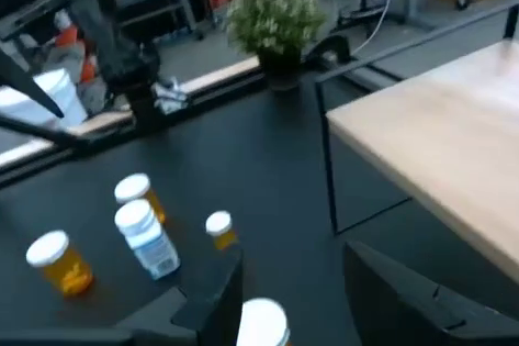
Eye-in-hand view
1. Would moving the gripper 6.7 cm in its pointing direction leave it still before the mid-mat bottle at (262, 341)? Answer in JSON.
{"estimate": true}
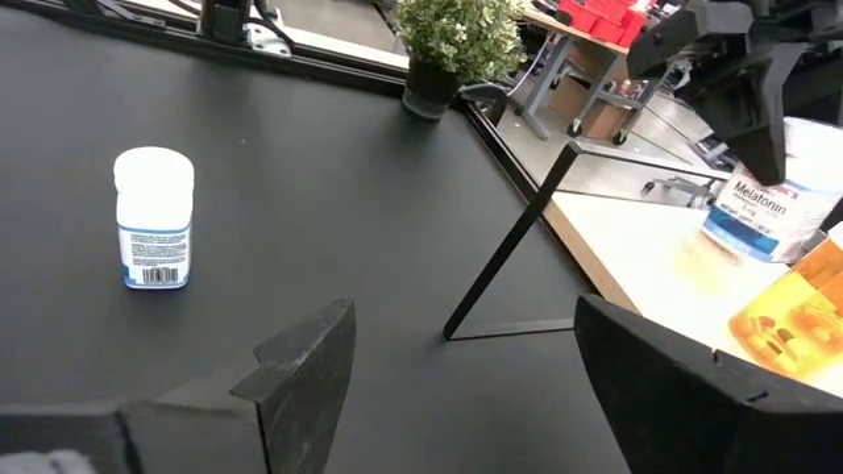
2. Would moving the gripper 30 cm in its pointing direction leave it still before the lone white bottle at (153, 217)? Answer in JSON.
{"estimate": false}
